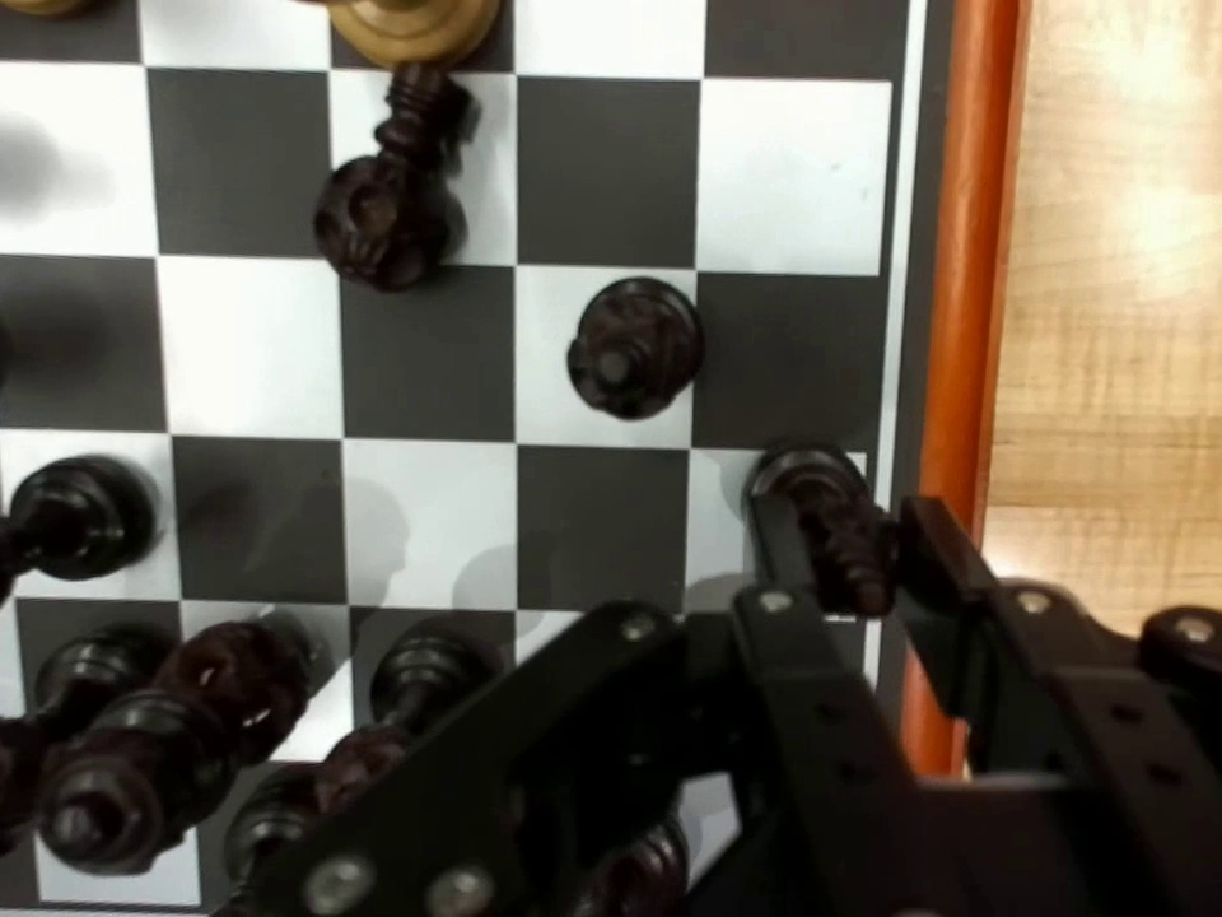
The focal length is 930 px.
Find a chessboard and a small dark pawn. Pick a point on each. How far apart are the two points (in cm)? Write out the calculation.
Chessboard: at (396, 482), depth ≈ 21.4 cm
Small dark pawn: at (391, 212), depth ≈ 18.0 cm
Difference across the image ≈ 5.4 cm
Depth difference = 21.4 − 18.0 = 3.4 cm
Straight-line distance = √(difference across the image² + depth difference²) = √(5.4² + 3.4²) = 6.4 cm
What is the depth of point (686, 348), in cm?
17.5
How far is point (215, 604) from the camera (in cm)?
22.0
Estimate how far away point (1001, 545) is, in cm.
23.0
